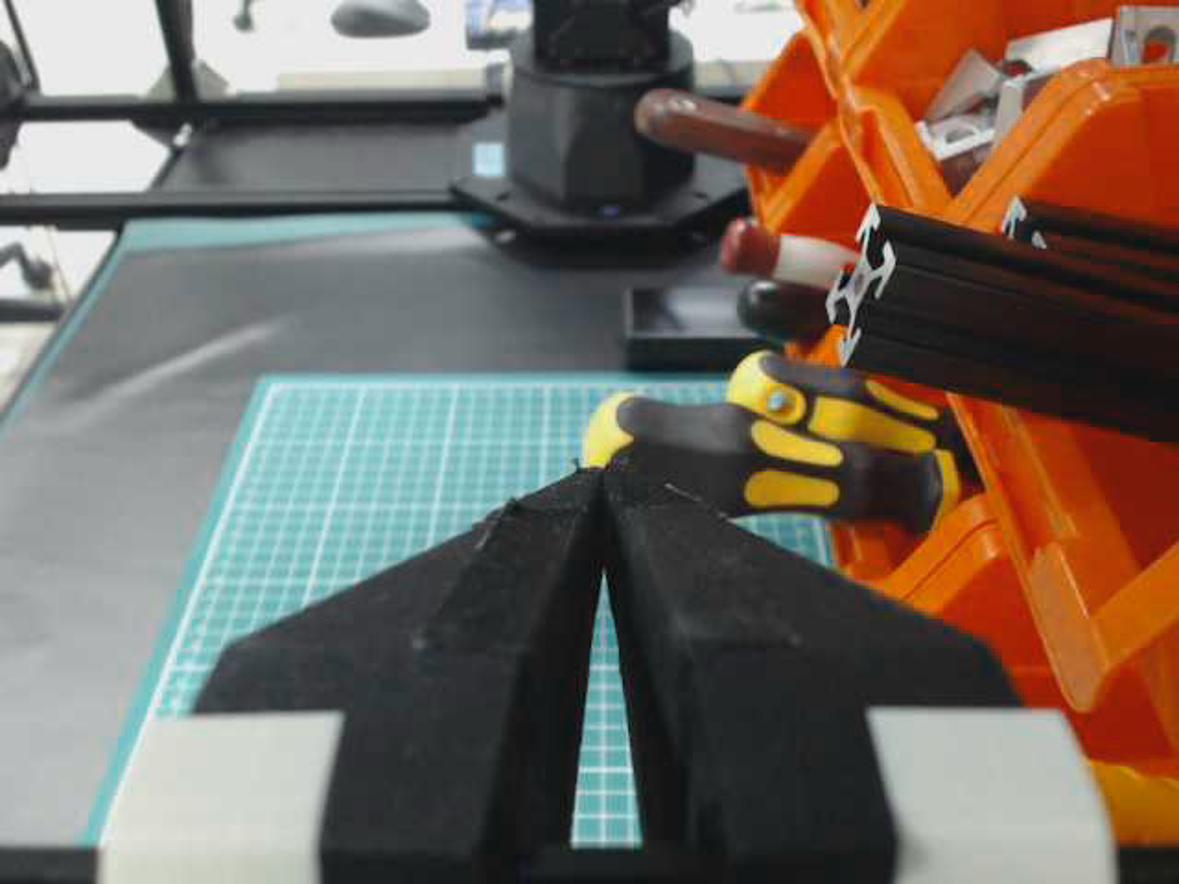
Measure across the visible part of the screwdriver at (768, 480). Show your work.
Real size: about 2.3 cm
Edge pixels: (762, 510), (780, 426)
Size in pixels = sqrt((780 - 762)^2 + (510 - 426)^2) = 86 px
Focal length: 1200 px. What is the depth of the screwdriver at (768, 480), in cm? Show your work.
Depth = focal length * real size / size in pixels = 1200 * 2.3 / 86 = 32.1 cm
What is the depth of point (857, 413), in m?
0.318
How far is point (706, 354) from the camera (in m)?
0.575
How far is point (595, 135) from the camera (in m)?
0.649
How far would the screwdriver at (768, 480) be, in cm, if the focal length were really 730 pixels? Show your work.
Depth = focal length * real size / size in pixels = 730 * 2.3 / 86 = 19.5 cm
